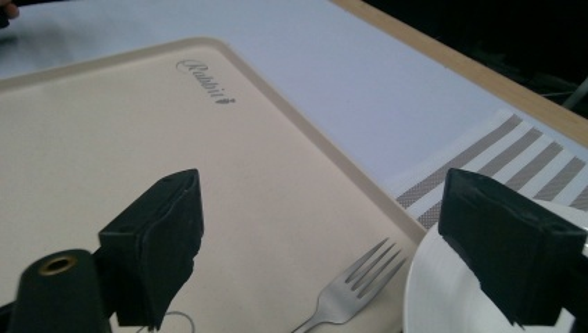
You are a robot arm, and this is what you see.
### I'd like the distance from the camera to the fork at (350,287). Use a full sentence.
Measured from the camera, the fork at (350,287) is 19.6 cm away.

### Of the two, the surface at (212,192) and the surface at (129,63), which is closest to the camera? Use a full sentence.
Measured from the camera, the closer of the surface at (212,192) and the surface at (129,63) is the surface at (212,192).

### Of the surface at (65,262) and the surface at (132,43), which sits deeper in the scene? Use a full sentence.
Measured from the camera, the farther of the surface at (65,262) and the surface at (132,43) is the surface at (132,43).

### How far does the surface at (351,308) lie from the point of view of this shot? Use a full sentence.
The image puts the surface at (351,308) at a depth of 18.7 cm.

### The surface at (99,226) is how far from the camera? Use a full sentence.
The distance from the camera to the surface at (99,226) is 21.1 cm.

